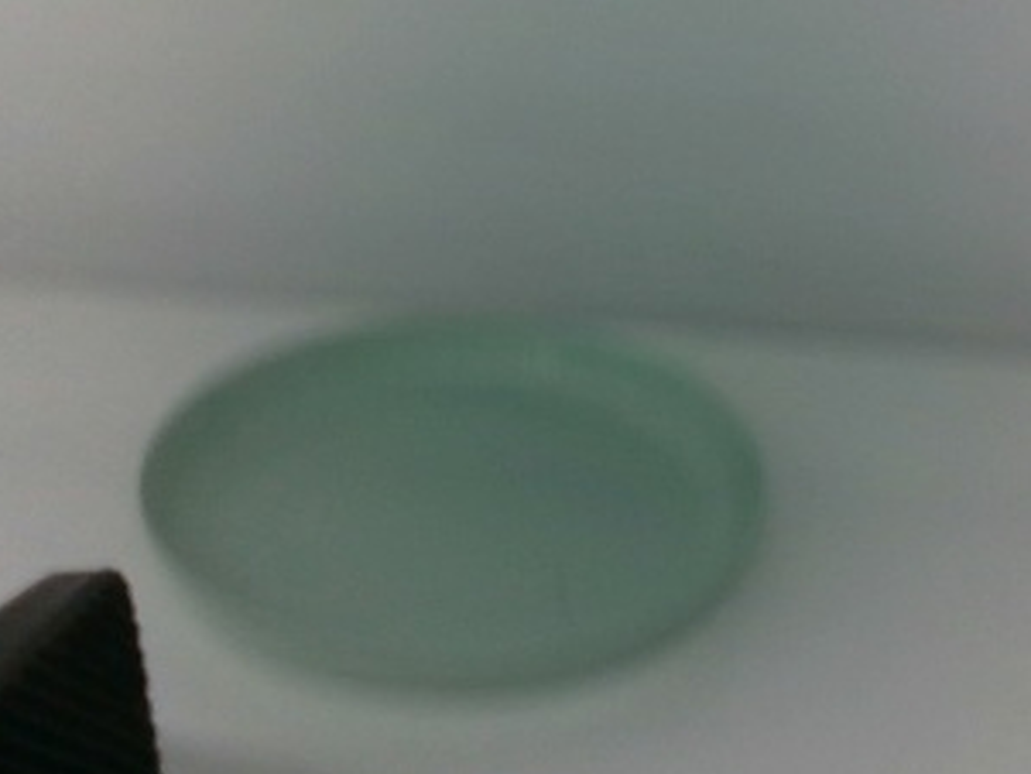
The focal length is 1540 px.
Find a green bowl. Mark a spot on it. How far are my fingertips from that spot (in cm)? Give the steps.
Where the fingertips would meet: at (706, 709), depth ~ 11.9 cm
Green bowl: at (457, 501), depth ~ 48.5 cm
Forward = object depth - fingertip depth = 48.5 - 11.9 = 36.6 cm
Right of the fingertips ~ -5.6 cm
Down from the fingertips ~ 3.4 cm
Total distance = sqrt(forward**2 + right**2 + down**2) = sqrt(36.6**2 + (-5.6)**2 + 3.4**2) = 37.2 cm
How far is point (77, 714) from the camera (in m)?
0.107
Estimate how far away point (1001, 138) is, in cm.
61.4
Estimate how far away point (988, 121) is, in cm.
61.2
